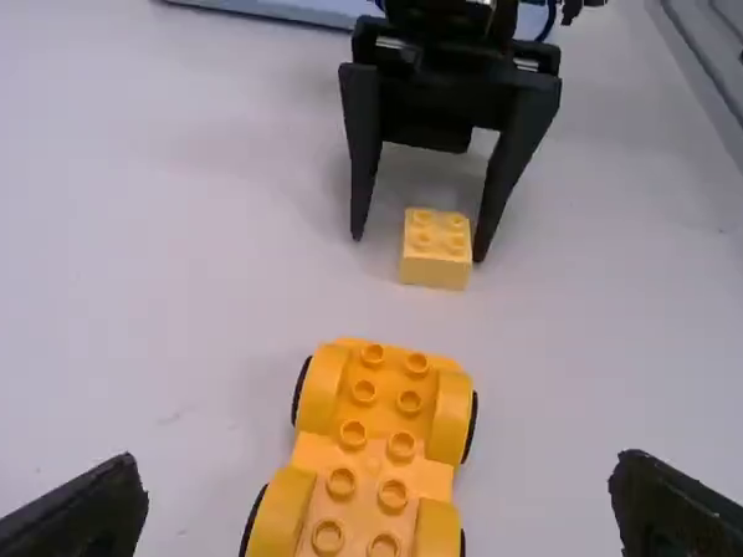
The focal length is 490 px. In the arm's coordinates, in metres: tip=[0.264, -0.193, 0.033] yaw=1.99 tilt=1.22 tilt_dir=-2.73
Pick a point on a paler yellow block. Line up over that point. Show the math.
Paler yellow block: at (357, 521)
Going straight down, the gripper lands at: (374, 556)
Offset right in the picture ≈ -0.004 m
Offset up in the picture ≈ 0.011 m
Picture right, in the arm's axes = (cos(yaw), sin(yaw)) = (cos(1.99), sin(1.99)) = (-0.407, 0.913)
Picture up, in the arm's axes = (-sin(yaw), cos(yaw)) = (-0.913, -0.407)
Move = offset right × picture right + offset up × picture up = -0.004 × (-0.407, 0.913) + 0.011 × (-0.913, -0.407) = (-0.008, -0.008) m
New position = tip + move = (0.264, -0.193) + (-0.008, -0.008) = (0.256, -0.201) m
Length of the move = √((-0.008)² + (-0.008)²) = 0.011 m
Lined up to begin with (within 0.02 m)? 0.011 < 0.02, so yes
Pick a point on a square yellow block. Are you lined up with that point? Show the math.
Square yellow block: at (436, 239)
Going straight down, the gripper lands at: (374, 556)
Offset right in the picture ≈ 0.029 m
Offset up in the picture ≈ 0.139 m
Picture right, in the arm's axes = (cos(yaw), sin(yaw)) = (cos(1.99), sin(1.99)) = (-0.407, 0.913)
Picture up, in the arm's axes = (-sin(yaw), cos(yaw)) = (-0.913, -0.407)
Move = offset right × picture right + offset up × picture up = 0.029 × (-0.407, 0.913) + 0.139 × (-0.913, -0.407) = (-0.139, -0.030) m
New position = tip + move = (0.264, -0.193) + (-0.139, -0.030) = (0.125, -0.223) m
Length of the move = √((-0.139)² + (-0.030)²) = 0.142 m
Lined up (within 0.02 m)? 0.142 ≥ 0.02, so no
